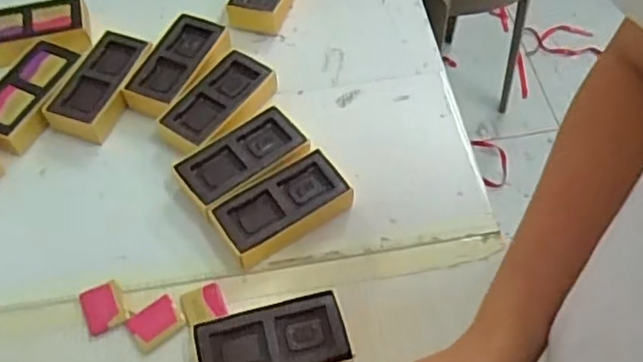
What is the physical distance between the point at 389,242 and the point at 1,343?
0.328m

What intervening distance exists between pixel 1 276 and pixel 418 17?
1.597 feet

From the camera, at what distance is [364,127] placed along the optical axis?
63.7 cm

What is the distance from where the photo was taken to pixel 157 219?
1.957 ft

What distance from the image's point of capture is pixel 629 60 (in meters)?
0.347

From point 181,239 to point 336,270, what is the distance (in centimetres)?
14.0

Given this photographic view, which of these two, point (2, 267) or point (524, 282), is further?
point (2, 267)

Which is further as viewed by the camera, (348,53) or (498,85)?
(498,85)

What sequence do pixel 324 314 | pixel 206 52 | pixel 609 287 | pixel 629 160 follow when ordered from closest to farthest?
pixel 609 287
pixel 629 160
pixel 324 314
pixel 206 52

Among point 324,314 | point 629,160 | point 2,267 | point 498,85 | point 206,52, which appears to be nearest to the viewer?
point 629,160

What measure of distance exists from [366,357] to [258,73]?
29.2 cm

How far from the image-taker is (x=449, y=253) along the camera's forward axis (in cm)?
56.6

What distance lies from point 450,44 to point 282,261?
44.40 inches

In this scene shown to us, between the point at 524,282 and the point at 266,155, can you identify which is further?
the point at 266,155

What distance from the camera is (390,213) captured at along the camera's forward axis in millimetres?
589

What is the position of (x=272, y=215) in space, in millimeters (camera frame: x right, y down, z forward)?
(-41, 29, 561)

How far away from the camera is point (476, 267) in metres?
0.559

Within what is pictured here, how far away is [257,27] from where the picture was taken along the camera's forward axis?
27.43 inches

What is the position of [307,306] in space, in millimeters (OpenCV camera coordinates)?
(-10, 98, 516)

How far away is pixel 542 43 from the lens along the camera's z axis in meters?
1.606

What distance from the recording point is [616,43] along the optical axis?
14.52 inches

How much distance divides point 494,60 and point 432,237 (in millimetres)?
1125

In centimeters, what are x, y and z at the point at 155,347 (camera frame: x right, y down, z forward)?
(-13.3, 13.3, 53.0)
